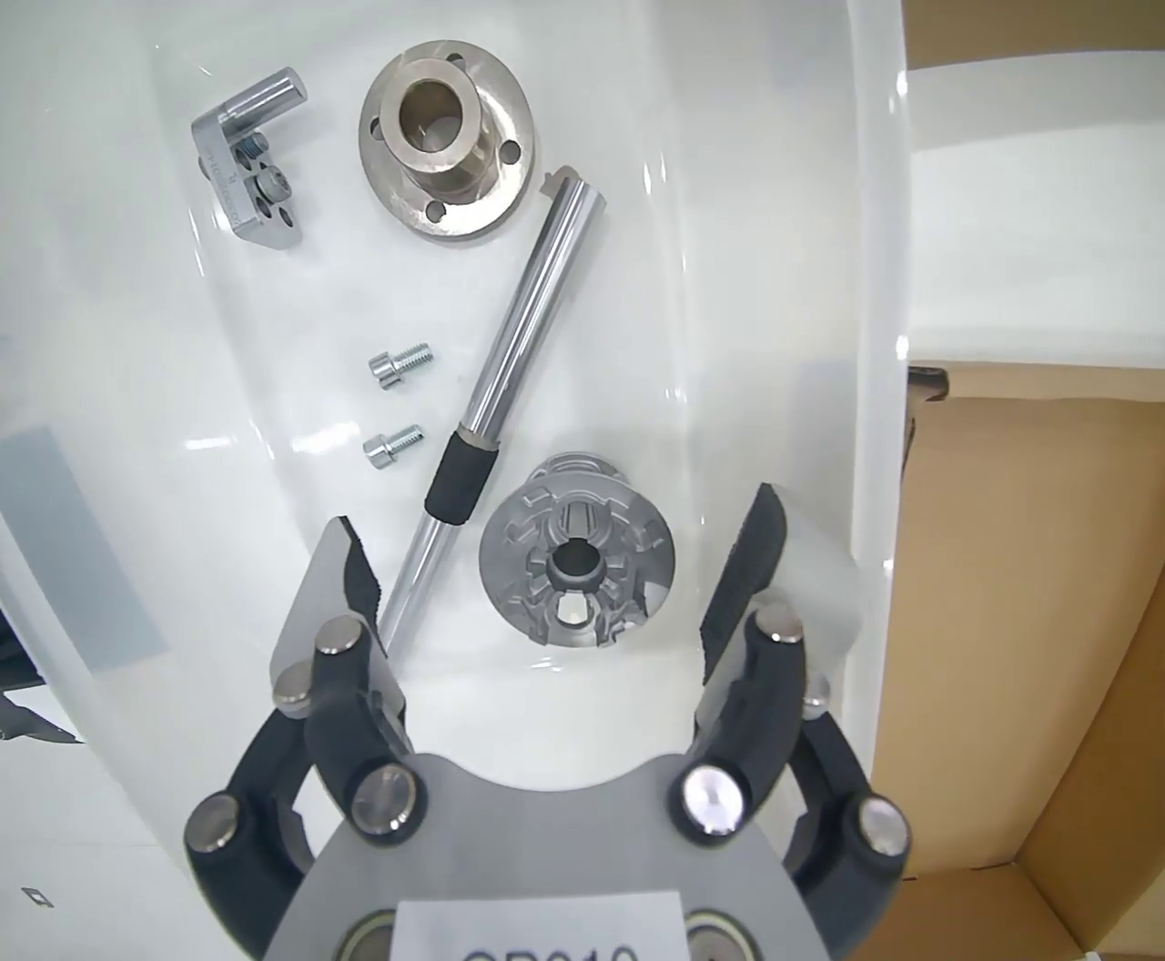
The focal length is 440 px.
In camera-relative terms, what left/right, up/down and forward/back movement carries the round flange @ column 447, row 125 to the position of the grey cast hub @ column 576, row 559? Give it in centimetres. 4.1 right, 13.6 down, 2.1 back
So the gripper opens to 10 centimetres. Is the grey cast hub too wide for it? no
Could you work out how the round flange @ column 447, row 125 must move to reach the long metal rod @ column 576, row 205, in terms of the camera's left/right, up/down and forward/back? Give it in centimetres. 4.2 right, 2.2 down, 1.0 forward
